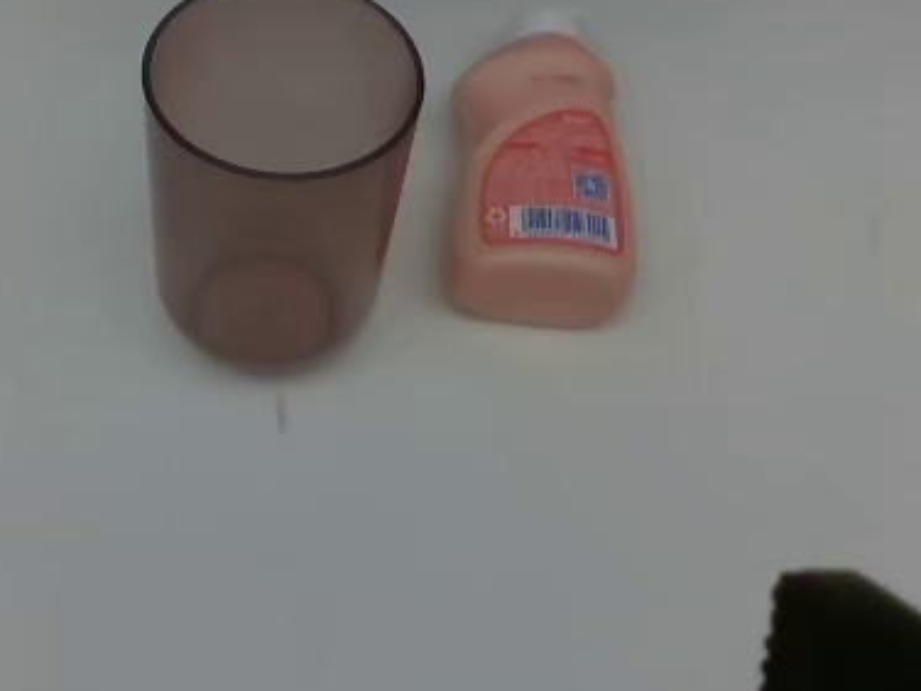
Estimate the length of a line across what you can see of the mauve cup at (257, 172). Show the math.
Actual size ≈ 6.2 cm
Edge pixels: (150, 172), (402, 172)
Size in pixels = 402 - 150 = 252 px
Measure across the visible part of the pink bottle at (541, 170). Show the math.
Actual size ≈ 4.7 cm
Edge pixels: (464, 170), (623, 170)
Size in pixels = 623 - 464 = 159 px
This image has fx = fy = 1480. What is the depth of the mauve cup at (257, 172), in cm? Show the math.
Depth = focal length × actual size / size in pixels = 1480 × 6.2 / 252 = 36.4 cm
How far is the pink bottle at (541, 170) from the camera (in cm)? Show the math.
Depth = focal length × actual size / size in pixels = 1480 × 4.7 / 159 = 43.7 cm
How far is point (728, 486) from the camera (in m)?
0.407
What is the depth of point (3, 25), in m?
0.499
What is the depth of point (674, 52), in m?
0.509
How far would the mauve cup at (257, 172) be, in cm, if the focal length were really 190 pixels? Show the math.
Depth = focal length × actual size / size in pixels = 190 × 6.2 / 252 = 4.7 cm
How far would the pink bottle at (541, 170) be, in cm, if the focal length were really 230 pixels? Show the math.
Depth = focal length × actual size / size in pixels = 230 × 4.7 / 159 = 6.8 cm
